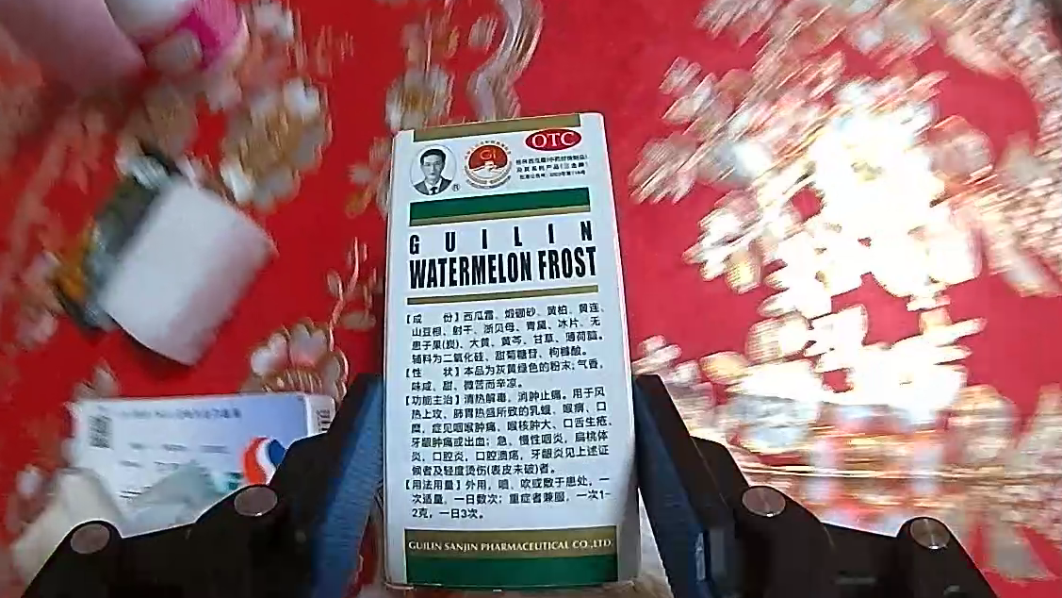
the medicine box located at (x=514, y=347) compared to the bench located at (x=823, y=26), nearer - The medicine box.
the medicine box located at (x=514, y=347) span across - 49 mm.
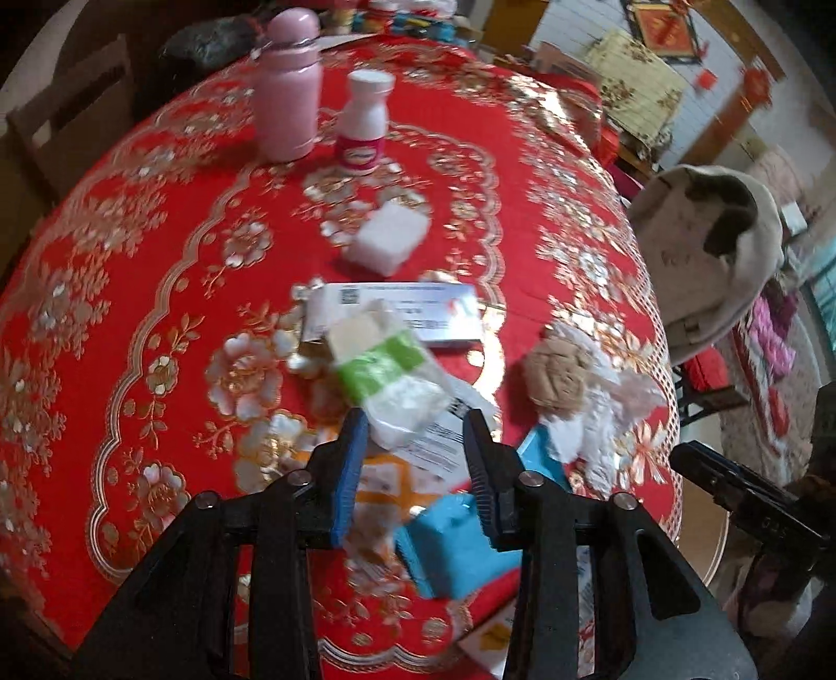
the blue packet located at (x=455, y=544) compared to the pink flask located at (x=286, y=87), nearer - The blue packet.
